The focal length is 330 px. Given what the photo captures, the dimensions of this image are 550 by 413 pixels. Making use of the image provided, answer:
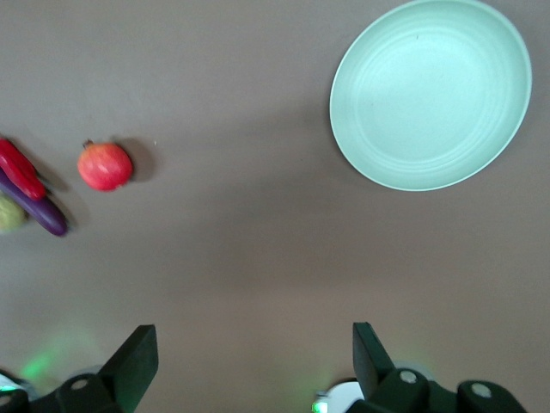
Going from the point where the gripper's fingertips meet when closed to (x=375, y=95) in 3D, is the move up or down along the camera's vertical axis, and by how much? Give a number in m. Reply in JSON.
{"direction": "up", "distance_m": 0.207}

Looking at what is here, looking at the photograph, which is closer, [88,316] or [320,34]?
[320,34]

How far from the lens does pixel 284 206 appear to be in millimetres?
535

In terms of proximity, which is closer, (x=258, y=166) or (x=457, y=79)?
(x=457, y=79)

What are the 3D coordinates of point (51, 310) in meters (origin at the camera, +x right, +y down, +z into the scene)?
(-0.547, 0.248, 0.797)

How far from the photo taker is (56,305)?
2.575 feet

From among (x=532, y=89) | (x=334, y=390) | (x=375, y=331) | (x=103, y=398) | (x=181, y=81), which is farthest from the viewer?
(x=334, y=390)

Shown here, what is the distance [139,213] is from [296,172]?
1.019 ft

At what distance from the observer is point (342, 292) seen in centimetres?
57.2

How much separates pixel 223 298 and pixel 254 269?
102 millimetres

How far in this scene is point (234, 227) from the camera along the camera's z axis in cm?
57.4

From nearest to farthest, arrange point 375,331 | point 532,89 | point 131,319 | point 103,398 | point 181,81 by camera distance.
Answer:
point 103,398, point 532,89, point 181,81, point 375,331, point 131,319

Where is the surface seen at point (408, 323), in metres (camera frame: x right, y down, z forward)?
(0.224, 0.197, 0.565)

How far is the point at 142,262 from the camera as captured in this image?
2.170 ft

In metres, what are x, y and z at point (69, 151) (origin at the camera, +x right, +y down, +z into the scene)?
(-0.377, -0.101, 0.597)

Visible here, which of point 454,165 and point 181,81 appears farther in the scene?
point 181,81

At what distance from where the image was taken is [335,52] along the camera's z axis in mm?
430

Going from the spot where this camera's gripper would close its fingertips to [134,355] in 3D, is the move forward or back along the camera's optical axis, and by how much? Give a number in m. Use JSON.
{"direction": "back", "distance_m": 0.039}

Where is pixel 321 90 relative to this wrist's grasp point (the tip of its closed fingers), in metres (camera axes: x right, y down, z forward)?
(0.072, -0.219, 0.288)

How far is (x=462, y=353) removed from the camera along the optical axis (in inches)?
22.11

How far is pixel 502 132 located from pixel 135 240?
0.620m

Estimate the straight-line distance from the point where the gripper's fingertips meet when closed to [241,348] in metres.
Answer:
0.577

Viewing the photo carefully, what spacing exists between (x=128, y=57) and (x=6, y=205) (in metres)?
0.390

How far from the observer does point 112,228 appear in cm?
64.5

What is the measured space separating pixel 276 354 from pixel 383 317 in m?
0.236

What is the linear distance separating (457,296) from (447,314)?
39mm

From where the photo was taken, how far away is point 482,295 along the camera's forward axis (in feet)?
1.678
